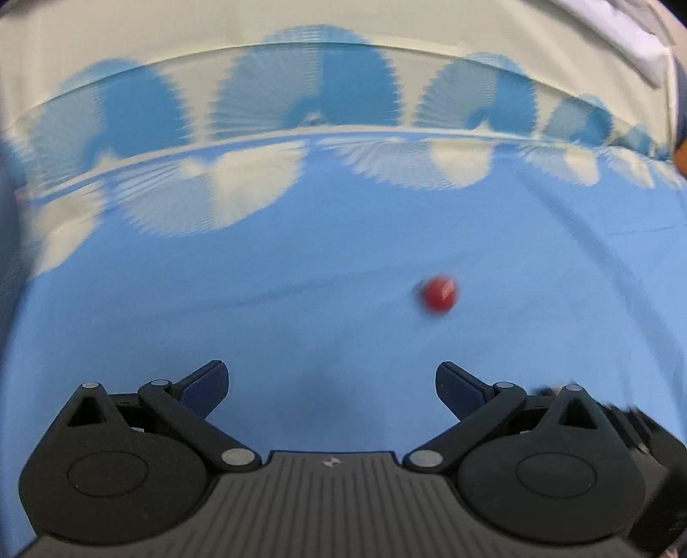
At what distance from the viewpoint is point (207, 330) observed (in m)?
0.26

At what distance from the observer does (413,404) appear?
22.6cm

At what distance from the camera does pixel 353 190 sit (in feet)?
1.20

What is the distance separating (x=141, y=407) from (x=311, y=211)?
0.29 metres

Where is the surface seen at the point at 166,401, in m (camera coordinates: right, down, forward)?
(-0.048, 0.033, 0.079)

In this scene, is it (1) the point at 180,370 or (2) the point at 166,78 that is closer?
(1) the point at 180,370

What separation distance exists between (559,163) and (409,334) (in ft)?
1.52

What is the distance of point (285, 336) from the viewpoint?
261 mm

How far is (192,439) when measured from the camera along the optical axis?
6.4 centimetres

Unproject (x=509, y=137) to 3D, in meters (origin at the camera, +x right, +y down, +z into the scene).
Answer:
(0.310, -0.265, 0.463)

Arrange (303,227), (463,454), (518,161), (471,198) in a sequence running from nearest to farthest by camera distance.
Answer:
(463,454), (303,227), (471,198), (518,161)

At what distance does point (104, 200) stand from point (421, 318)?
43.9 centimetres

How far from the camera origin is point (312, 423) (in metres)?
0.22

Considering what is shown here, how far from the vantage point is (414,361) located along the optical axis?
248 mm

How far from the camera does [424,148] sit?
42.1cm

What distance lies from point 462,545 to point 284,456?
4.0cm

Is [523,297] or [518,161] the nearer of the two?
[523,297]

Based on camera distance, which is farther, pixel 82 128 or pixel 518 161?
pixel 518 161

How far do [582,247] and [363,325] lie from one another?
0.31 meters

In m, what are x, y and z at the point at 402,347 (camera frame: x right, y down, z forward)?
(0.055, 0.051, 0.255)

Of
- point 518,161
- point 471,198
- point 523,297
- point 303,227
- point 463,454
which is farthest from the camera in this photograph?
point 518,161

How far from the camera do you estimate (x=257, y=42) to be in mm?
307

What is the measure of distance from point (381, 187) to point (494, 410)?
33.3 cm
